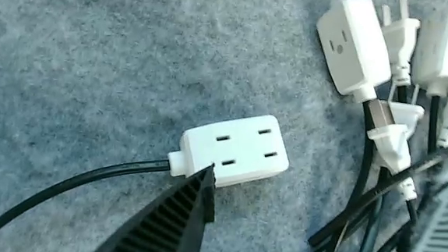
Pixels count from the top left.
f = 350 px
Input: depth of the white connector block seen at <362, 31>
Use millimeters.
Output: About 187 mm.
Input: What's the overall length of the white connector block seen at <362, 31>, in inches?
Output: Roughly 2.2 in.
